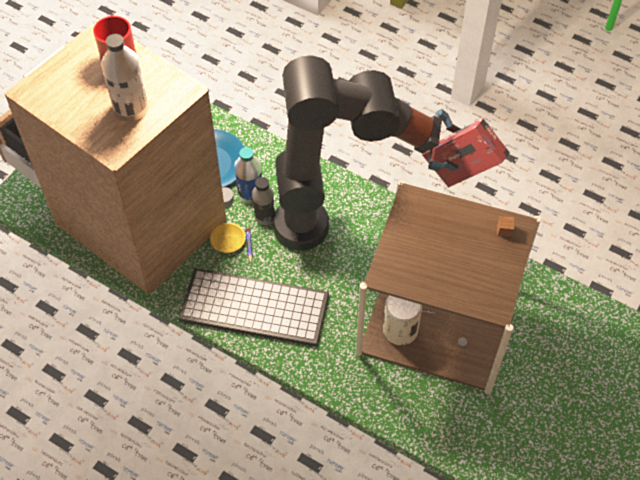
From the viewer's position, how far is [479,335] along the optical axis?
212.4 cm

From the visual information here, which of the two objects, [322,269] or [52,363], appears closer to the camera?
[322,269]

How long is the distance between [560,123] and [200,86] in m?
1.739

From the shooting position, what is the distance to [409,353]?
6.892 feet

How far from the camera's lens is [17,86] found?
75.83 inches

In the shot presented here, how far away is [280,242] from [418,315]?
392 millimetres

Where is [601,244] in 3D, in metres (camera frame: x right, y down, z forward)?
(0.856, 0.014, 3.073)

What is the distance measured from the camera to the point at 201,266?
2.227 m

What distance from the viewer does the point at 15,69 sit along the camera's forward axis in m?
3.461

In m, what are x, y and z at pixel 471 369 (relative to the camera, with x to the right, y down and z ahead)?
(0.312, 0.267, 2.081)

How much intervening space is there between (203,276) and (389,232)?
0.473m

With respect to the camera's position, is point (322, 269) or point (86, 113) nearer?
point (86, 113)

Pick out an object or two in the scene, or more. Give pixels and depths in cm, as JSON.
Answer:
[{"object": "cube", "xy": [505, 226], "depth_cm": 191.7}, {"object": "bottle", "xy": [124, 80], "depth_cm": 178.6}]

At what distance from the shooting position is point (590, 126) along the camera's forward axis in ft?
10.904

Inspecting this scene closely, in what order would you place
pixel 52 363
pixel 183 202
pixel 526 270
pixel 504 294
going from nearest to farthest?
pixel 504 294
pixel 183 202
pixel 526 270
pixel 52 363

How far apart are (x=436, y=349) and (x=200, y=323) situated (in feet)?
1.638

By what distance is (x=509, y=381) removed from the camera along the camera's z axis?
2.076 meters

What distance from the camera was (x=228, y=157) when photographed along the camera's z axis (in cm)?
238.7
